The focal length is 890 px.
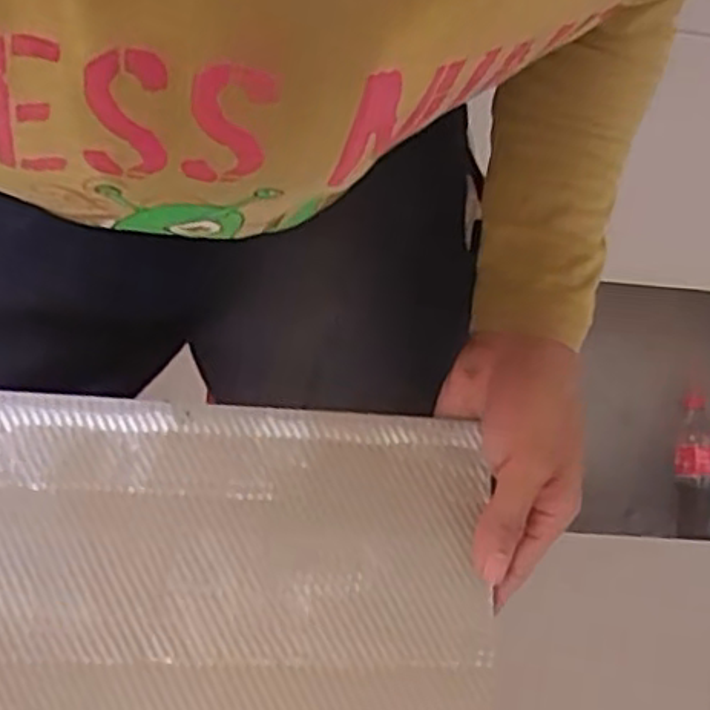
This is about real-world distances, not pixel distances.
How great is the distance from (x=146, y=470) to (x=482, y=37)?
27.0 centimetres

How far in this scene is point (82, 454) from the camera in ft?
1.412

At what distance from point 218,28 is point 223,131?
0.035 metres

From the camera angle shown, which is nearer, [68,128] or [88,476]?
[68,128]

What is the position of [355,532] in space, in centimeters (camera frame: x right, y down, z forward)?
(0.0, 8.7, 43.5)

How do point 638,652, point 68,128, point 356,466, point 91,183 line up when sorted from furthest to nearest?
point 638,652
point 356,466
point 91,183
point 68,128

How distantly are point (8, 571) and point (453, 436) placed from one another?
8.69 inches

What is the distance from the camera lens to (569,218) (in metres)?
0.455

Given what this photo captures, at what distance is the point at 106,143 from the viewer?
0.255 m

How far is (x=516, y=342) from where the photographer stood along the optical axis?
1.442ft

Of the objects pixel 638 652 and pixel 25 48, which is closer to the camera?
pixel 25 48

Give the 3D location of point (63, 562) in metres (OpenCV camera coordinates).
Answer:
(-0.134, 0.096, 0.413)

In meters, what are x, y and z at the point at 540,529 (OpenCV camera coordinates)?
(0.092, 0.086, 0.437)

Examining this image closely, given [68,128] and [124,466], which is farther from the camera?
[124,466]

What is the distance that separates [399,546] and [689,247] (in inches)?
35.21

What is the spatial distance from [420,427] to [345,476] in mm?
47

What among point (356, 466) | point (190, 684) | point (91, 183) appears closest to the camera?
point (91, 183)

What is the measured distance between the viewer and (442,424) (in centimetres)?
45.8

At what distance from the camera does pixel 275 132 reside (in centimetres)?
25.6

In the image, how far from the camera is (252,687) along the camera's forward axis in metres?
0.408

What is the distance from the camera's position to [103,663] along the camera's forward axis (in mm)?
401

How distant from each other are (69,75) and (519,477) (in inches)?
10.80

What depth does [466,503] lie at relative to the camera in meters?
0.445
